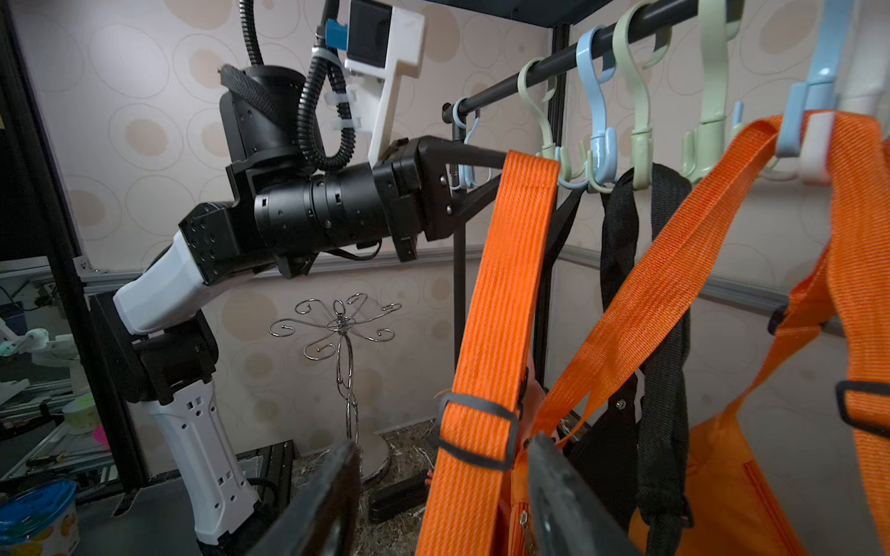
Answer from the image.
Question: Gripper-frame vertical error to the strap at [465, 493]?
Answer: Down 8.1 centimetres.

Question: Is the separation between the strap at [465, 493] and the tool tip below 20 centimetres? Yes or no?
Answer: Yes.

